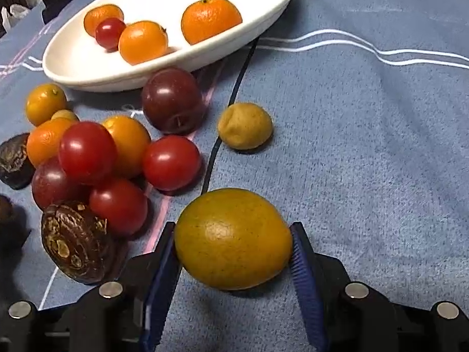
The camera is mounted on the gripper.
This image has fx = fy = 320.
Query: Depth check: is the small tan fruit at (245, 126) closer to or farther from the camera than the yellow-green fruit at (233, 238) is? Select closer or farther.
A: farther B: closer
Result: A
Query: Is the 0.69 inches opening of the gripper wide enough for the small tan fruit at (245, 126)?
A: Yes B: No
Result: B
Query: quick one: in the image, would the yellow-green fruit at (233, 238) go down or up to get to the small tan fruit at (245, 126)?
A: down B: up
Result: B
